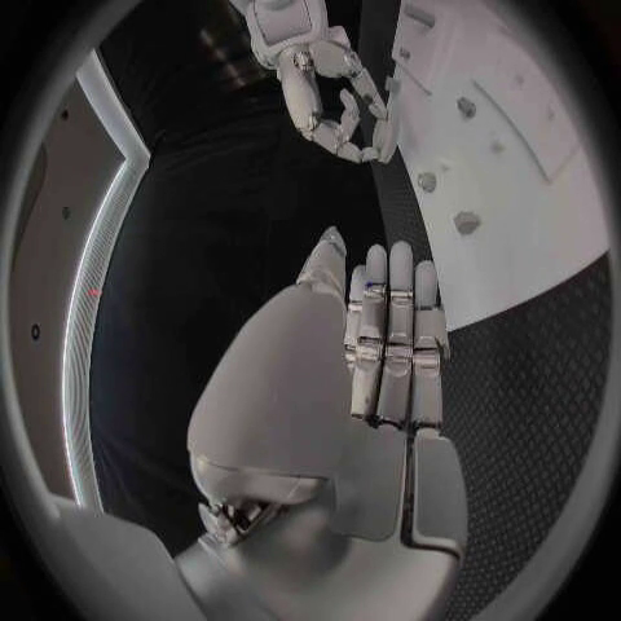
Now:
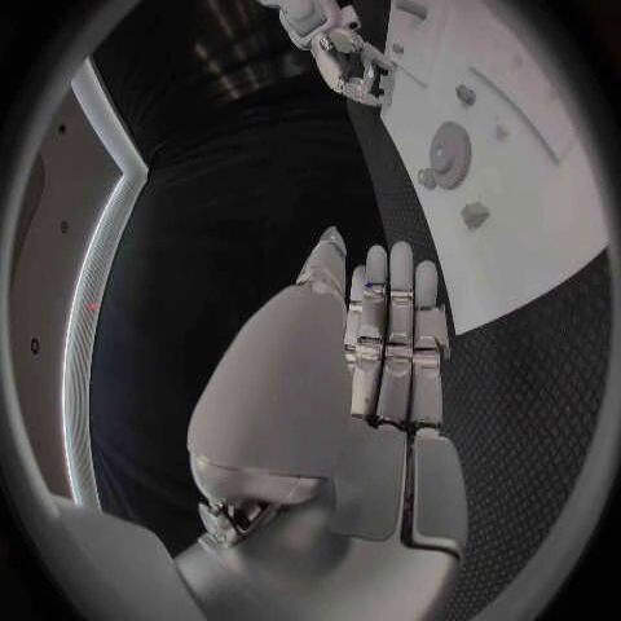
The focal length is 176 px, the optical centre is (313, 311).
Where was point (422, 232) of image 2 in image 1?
[421, 233]
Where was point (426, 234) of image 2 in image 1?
[423, 236]
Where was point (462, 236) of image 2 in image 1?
[457, 240]
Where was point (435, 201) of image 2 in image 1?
[433, 204]
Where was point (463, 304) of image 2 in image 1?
[456, 304]
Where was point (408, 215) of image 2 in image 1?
[407, 216]
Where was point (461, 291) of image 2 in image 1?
[454, 292]
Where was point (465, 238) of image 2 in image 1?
[459, 242]
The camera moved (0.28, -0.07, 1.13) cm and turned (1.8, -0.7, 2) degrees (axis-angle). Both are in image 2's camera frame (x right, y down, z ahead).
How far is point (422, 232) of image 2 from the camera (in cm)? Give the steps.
Match in image 1: (421, 233)
Lens distortion: too large to triangulate
Depth by eye ≈ 21.0 cm
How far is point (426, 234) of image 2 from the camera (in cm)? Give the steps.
Match in image 1: (423, 236)
Lens distortion: too large to triangulate
Depth by eye ≈ 20.2 cm
